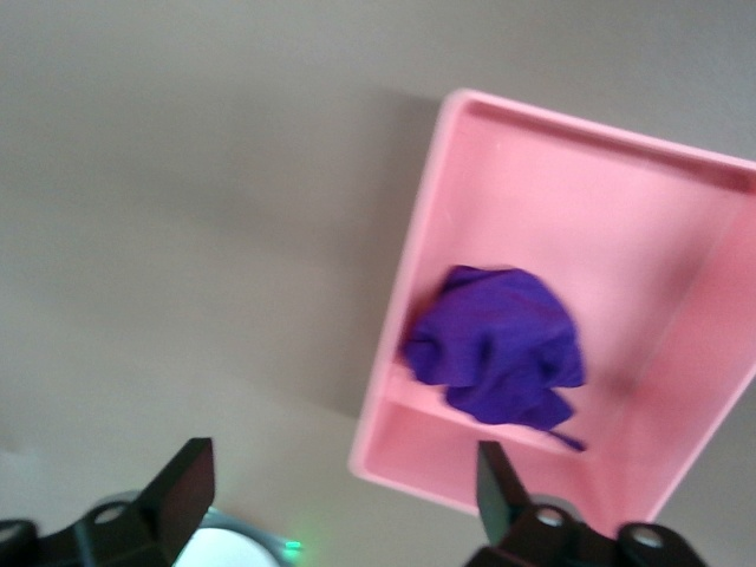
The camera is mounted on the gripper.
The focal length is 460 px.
How far left or right of the fingertips is the pink bin seen at <691, 236> (centimetres)?
right by 26.3cm

Which side of the fingers is the cloth seen at <497, 346> on, and how far over (centimetres)?
right by 10.5cm

How far does the arm still need to advance before the fingertips are even with the cloth seen at <497, 346> (centimetres)?
about 19.6cm

By how much should the gripper move forward to bring its tips level with the pink bin seen at <691, 236> (centimetres)?
about 20.8cm

